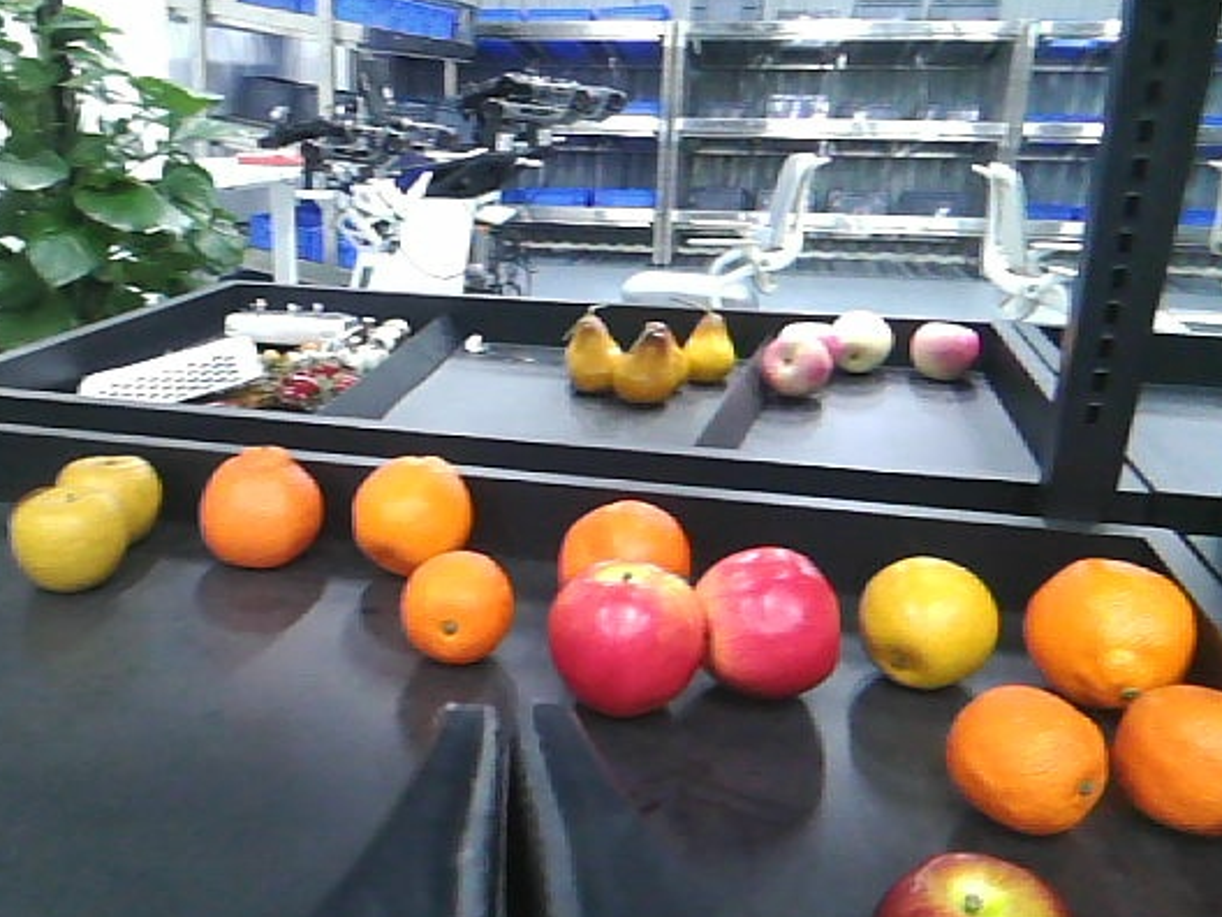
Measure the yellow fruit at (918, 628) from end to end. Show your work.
Real span ≈ 8.2 cm
Endpoints: (880, 668), (973, 574)
Apparent span = √((973 - 880)² + (668 - 574)²) = 132 px
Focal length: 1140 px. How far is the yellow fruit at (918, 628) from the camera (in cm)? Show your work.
Distance = focal length · real span / apparent span = 1140 · 8.2 / 132 = 70.8 cm
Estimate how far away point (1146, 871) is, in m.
0.569
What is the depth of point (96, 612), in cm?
83.2
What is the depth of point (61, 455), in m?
1.023
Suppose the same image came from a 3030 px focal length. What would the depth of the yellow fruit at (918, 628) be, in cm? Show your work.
Distance = focal length · real span / apparent span = 3030 · 8.2 / 132 = 188.2 cm
